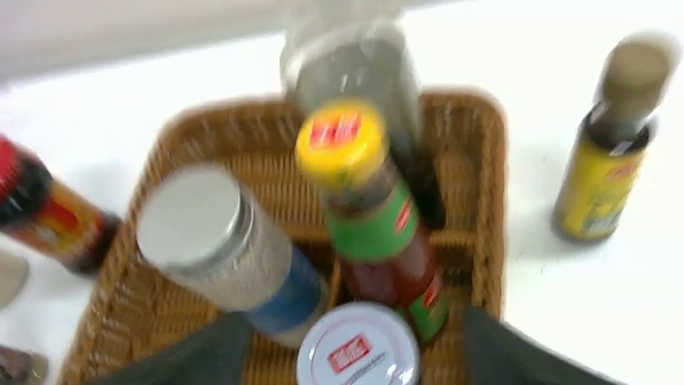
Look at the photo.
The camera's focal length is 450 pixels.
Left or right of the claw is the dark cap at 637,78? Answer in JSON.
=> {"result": "right"}
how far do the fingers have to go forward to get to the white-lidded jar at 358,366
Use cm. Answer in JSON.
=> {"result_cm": 2}
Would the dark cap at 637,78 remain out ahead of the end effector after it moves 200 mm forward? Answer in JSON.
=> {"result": false}
